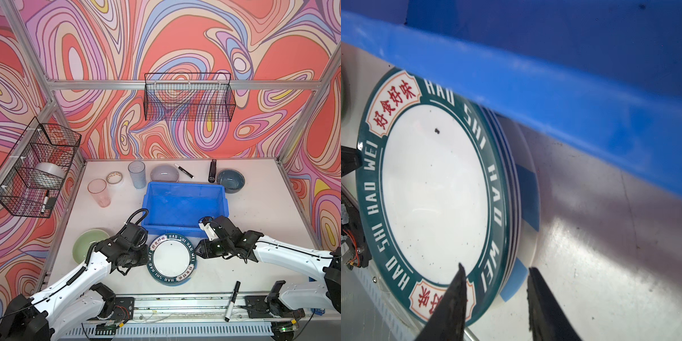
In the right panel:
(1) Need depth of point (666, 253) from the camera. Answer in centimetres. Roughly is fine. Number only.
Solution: 11
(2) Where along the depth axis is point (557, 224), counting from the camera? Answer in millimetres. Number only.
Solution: 139
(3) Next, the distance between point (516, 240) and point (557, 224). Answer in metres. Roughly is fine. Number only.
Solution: 0.04
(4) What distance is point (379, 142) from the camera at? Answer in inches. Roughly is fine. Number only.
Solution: 7
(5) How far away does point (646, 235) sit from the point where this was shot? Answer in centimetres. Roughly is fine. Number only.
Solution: 11
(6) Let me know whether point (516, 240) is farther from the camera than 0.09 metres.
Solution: Yes
